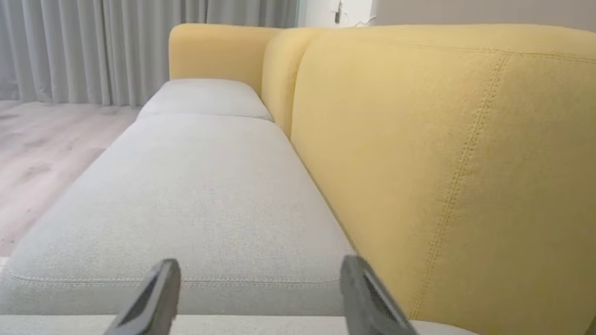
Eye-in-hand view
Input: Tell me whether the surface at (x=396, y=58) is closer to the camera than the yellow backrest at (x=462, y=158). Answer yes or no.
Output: no
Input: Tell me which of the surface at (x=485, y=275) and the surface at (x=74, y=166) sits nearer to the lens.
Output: the surface at (x=485, y=275)
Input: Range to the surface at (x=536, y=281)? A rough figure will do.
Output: roughly 53 centimeters
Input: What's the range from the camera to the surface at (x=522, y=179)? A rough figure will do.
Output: roughly 48 centimeters
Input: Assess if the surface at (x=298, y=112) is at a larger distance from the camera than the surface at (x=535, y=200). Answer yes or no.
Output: yes
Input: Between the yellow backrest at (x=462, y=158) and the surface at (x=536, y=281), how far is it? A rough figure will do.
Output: roughly 20 centimeters
